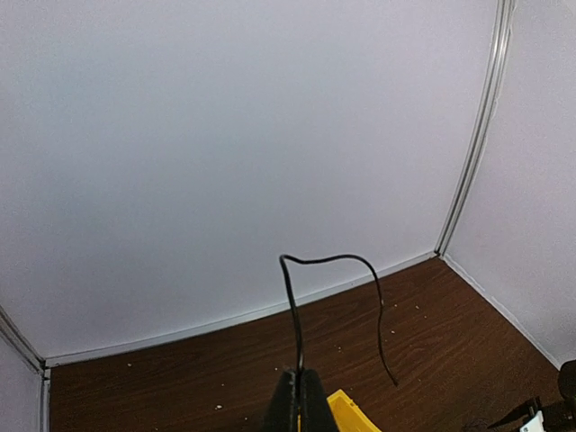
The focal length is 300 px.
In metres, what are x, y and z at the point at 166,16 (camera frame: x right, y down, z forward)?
(-0.171, -0.276, 0.313)

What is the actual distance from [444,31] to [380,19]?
0.18 meters

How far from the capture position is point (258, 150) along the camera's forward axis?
1.597ft

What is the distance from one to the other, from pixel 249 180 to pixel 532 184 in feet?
2.25

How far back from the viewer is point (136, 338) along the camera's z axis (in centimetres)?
57.6

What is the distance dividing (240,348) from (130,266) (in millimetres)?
279

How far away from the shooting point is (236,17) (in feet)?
1.16

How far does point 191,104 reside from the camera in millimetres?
397

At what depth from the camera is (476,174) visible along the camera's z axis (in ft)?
2.50

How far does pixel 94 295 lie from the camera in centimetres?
47.8

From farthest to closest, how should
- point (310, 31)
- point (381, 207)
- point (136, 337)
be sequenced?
point (381, 207) > point (136, 337) > point (310, 31)

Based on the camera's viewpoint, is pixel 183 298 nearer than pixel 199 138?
No

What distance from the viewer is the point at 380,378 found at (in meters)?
0.55

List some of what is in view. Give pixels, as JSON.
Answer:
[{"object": "thin black cable", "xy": [295, 315]}]

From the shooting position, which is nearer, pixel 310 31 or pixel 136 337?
pixel 310 31

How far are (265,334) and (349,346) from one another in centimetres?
18.6

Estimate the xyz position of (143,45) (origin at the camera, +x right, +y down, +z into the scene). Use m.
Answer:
(-0.203, -0.239, 0.321)

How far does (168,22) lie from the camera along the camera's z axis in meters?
0.32
